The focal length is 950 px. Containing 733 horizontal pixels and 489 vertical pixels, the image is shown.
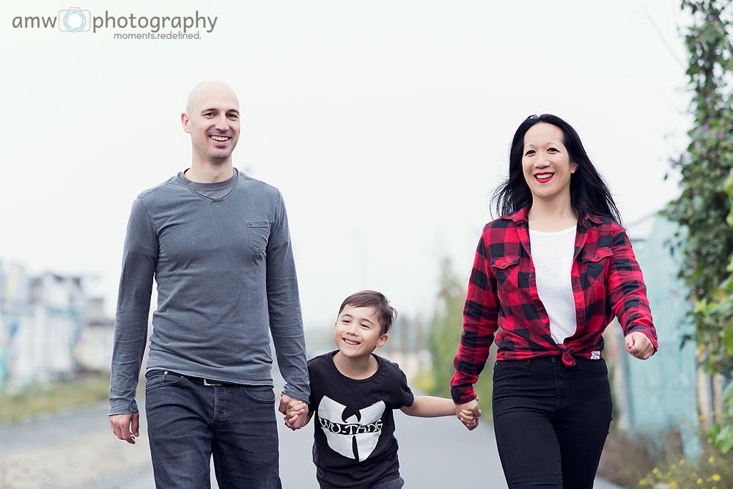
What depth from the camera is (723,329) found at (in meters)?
6.31

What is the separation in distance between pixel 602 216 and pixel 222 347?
5.19ft

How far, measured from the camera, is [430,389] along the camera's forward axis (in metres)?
25.8

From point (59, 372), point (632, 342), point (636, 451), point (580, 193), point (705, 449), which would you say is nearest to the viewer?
point (632, 342)

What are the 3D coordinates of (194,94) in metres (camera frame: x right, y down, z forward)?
(-0.69, -0.60, 3.77)

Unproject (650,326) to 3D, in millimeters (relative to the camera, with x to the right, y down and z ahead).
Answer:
(992, 287, 3301)

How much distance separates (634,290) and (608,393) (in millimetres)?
432

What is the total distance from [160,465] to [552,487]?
56.5 inches

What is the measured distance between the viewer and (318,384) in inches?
165

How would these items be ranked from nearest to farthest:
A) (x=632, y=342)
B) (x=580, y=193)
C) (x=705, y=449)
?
(x=632, y=342)
(x=580, y=193)
(x=705, y=449)

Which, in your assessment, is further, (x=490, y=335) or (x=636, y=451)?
(x=636, y=451)

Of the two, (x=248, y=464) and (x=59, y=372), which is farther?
(x=59, y=372)

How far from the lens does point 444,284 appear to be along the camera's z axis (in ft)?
70.9

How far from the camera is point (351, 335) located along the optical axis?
4215 millimetres

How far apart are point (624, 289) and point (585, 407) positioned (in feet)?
1.53

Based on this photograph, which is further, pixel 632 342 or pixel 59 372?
pixel 59 372

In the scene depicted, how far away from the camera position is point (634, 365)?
32.9 ft

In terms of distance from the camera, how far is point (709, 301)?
22.0ft

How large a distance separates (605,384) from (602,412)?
107mm

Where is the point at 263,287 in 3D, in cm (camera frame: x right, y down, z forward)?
(-41, 17, 375)

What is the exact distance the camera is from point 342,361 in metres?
4.29

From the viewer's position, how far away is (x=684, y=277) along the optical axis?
686cm

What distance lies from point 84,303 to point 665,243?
103ft
